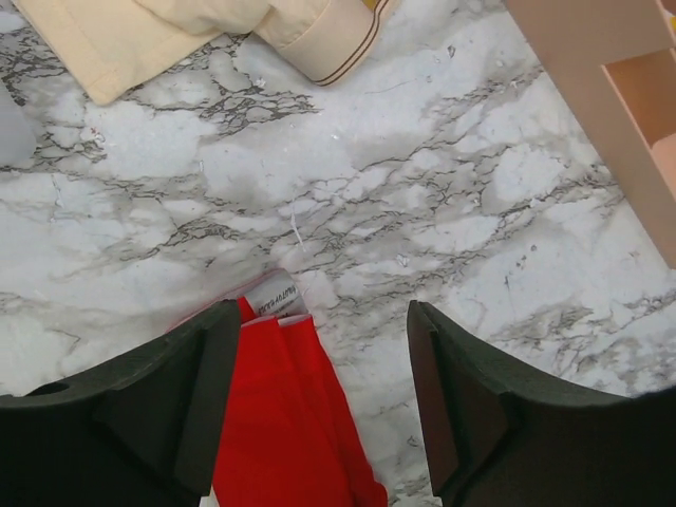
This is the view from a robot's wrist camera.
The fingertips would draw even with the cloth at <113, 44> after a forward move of 5.3 in.
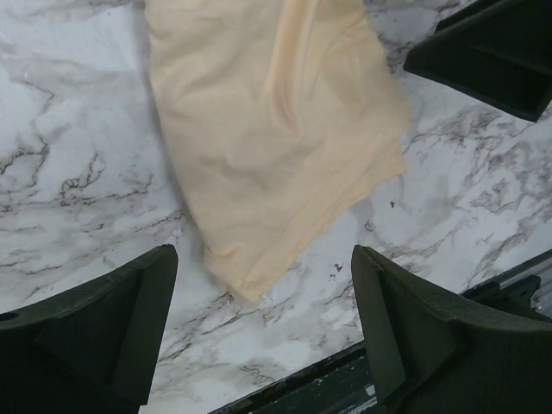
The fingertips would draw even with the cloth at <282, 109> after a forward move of 5.0 in.
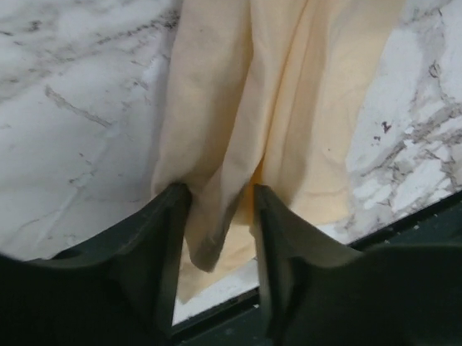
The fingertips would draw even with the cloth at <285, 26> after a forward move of 1.7 in.
